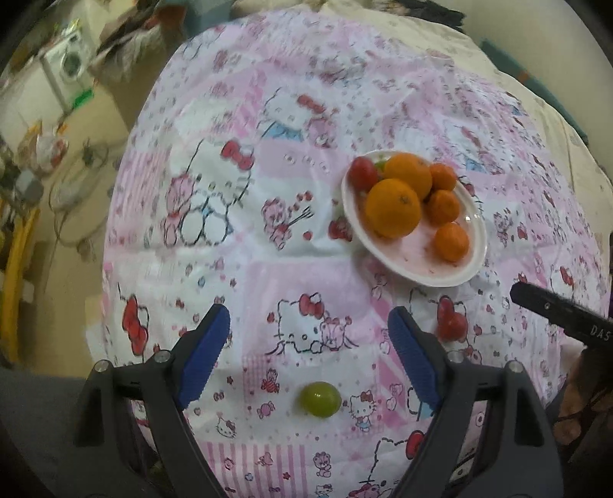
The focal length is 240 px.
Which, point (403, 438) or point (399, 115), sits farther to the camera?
point (399, 115)

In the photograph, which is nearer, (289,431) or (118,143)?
(289,431)

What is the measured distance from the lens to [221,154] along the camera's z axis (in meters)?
0.24

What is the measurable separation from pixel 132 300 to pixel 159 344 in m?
0.06

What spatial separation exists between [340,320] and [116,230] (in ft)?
0.94

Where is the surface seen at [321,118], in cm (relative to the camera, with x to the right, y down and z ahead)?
(1.9, -18.1, 30.2)

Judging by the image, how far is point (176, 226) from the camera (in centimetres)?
20.5

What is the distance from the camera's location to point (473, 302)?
0.751ft

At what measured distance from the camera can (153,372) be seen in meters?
0.06

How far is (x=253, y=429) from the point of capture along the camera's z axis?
5.83 inches

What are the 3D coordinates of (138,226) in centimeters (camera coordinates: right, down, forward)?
(-19.6, -2.2, 22.2)

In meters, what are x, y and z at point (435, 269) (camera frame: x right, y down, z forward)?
(0.141, 0.026, 0.235)

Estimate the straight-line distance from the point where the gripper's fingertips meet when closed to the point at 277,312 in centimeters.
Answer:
7.1

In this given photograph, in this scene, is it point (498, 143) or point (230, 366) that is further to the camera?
point (498, 143)

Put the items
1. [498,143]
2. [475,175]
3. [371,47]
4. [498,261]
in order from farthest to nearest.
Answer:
[371,47]
[498,143]
[475,175]
[498,261]

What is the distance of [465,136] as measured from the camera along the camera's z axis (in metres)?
0.35

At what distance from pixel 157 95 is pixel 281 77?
207 millimetres

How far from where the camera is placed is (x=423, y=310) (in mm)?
220

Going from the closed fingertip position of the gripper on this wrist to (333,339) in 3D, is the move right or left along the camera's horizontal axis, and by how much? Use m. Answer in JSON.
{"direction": "right", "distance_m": 0.023}

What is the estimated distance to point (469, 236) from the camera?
0.839 ft

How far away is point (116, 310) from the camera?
0.18 metres

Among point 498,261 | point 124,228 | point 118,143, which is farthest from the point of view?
point 118,143

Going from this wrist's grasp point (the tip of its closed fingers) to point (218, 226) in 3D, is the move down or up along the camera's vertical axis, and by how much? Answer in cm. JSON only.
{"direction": "up", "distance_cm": 5.2}

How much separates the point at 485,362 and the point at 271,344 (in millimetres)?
242

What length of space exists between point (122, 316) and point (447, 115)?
623 mm

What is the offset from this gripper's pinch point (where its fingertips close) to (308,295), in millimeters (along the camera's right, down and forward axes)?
(0, 10, 76)

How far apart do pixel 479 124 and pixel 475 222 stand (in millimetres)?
317
